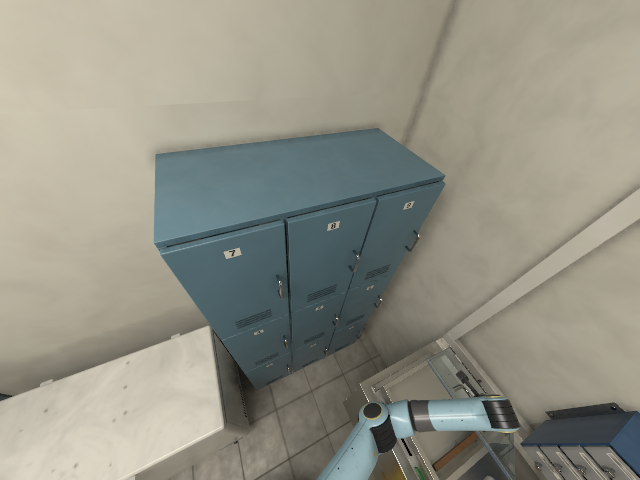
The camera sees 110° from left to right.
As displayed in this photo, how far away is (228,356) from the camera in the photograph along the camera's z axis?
162.8 centimetres

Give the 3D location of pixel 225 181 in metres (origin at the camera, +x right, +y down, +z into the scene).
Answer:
(-0.281, -0.174, 0.670)

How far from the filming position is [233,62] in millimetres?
666

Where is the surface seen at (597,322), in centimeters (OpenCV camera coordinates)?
(84.8, 25.2, 68.9)

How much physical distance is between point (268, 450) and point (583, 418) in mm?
1760

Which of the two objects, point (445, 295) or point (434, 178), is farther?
point (445, 295)

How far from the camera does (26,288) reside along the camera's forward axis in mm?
876

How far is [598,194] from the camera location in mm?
619

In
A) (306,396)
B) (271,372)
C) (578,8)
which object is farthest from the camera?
(306,396)

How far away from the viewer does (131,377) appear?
3.706 ft

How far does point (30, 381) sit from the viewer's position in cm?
124.9

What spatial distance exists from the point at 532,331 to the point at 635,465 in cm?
36.4

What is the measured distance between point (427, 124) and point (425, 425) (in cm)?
113.4

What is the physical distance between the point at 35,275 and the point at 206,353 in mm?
766

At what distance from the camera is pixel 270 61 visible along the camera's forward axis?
0.70m

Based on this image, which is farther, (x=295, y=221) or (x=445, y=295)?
(x=445, y=295)

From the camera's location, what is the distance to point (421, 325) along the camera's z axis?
4.753 feet

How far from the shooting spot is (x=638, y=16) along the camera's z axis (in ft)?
1.63

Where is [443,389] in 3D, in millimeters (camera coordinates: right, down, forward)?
(586, 710, 1070)

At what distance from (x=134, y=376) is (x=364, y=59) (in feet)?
5.77

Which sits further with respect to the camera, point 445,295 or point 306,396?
point 306,396

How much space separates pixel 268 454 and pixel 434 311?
1533mm

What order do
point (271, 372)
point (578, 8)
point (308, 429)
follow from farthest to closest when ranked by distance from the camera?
point (308, 429)
point (271, 372)
point (578, 8)
